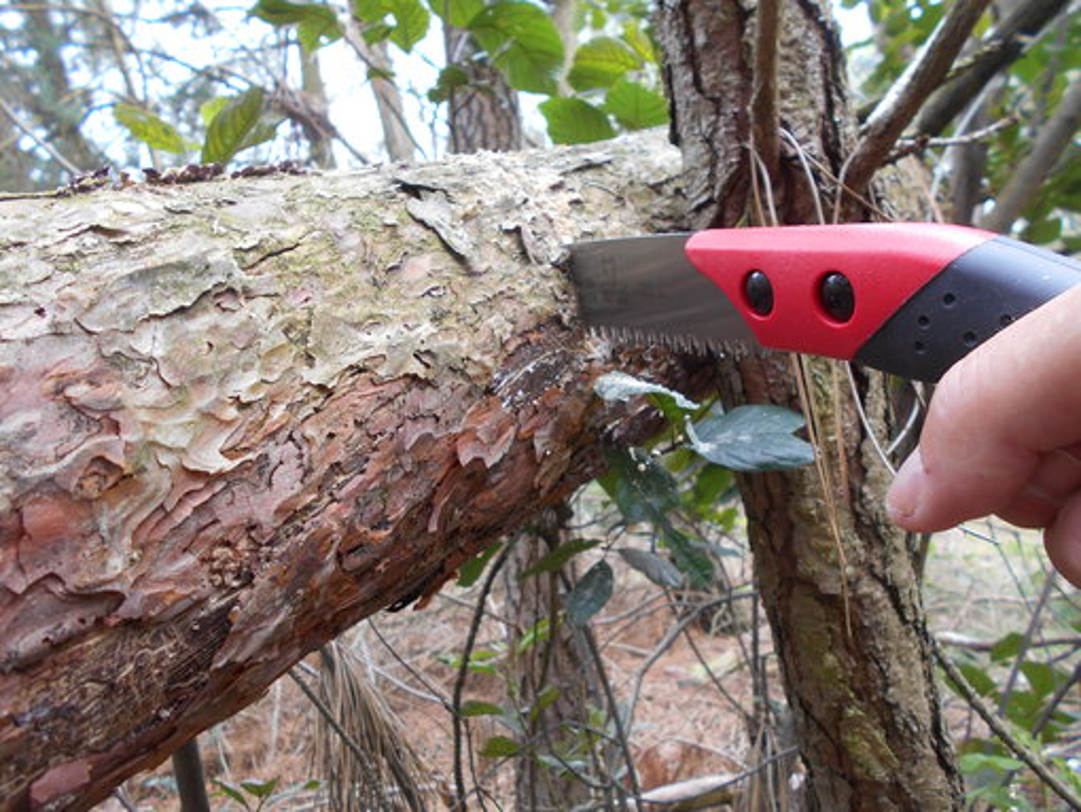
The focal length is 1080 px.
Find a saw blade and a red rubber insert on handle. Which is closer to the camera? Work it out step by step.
Saw blade: pixel (651, 295), depth ≈ 30.4 cm
Red rubber insert on handle: pixel (819, 257), depth ≈ 26.0 cm
Depths: 26.0 < 30.4
Closer to the camera: red rubber insert on handle
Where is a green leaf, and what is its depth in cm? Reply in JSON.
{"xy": [751, 439], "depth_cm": 29.0}
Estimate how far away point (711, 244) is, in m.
0.28
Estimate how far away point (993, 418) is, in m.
0.20
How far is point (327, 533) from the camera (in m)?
0.24
